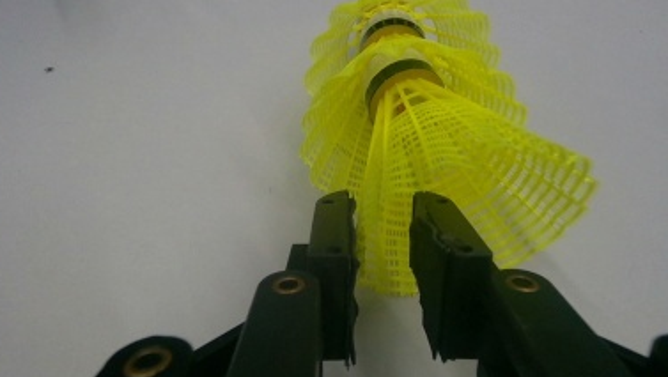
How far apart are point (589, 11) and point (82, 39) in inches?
10.79

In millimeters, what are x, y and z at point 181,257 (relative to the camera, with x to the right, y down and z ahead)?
(-48, 22, 123)

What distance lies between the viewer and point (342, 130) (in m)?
0.117

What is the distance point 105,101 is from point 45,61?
0.037m

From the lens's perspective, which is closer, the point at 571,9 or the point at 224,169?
the point at 224,169

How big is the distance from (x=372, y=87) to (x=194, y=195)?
7.3 cm

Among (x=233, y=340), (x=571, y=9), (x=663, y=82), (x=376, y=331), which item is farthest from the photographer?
(x=571, y=9)

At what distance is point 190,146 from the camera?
0.148m

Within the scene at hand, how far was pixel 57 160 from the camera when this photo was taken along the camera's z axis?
5.49 inches

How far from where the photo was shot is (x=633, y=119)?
0.178m

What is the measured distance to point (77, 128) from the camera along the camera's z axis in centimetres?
14.8

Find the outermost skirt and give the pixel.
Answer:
(470, 176)

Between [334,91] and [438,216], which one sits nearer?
[438,216]

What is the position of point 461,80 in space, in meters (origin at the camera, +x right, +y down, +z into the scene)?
(0.039, -0.033, 0.116)

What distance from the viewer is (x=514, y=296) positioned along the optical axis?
63mm

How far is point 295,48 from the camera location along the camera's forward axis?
0.606 ft

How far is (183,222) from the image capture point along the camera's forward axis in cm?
13.0

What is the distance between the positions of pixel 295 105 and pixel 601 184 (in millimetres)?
131
